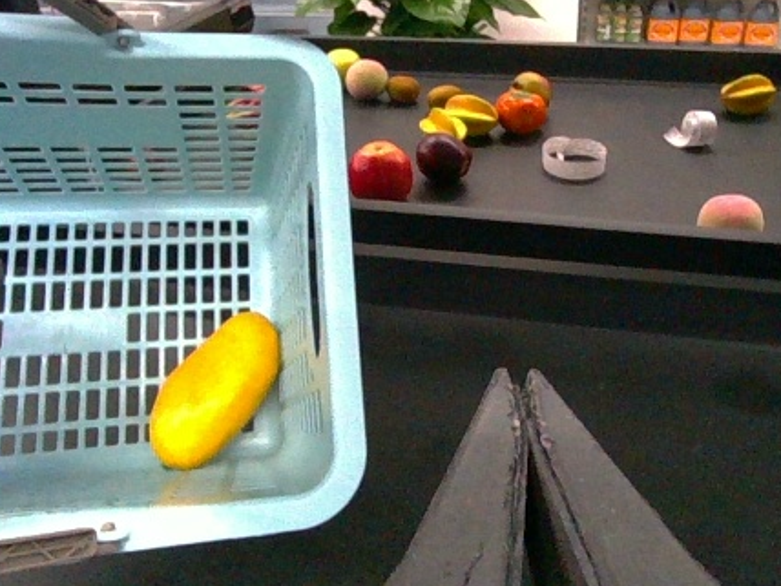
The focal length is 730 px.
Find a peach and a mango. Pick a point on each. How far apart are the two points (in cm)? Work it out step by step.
Peach: pixel (730, 214), depth ≈ 92.1 cm
Mango: pixel (216, 389), depth ≈ 50.5 cm
Gap across the image ≈ 54.0 cm
Depth gap = 92.1 - 50.5 = 41.6 cm
Distance = sqrt(gap across the image^2 + depth gap^2) = sqrt(54.0^2 + 41.6^2) = 68.2 cm
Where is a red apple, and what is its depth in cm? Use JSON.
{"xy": [380, 168], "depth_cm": 99.8}
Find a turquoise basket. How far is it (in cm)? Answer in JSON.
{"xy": [95, 236], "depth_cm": 59.0}
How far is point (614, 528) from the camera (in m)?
0.069
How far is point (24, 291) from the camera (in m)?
0.561
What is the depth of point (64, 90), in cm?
45.1
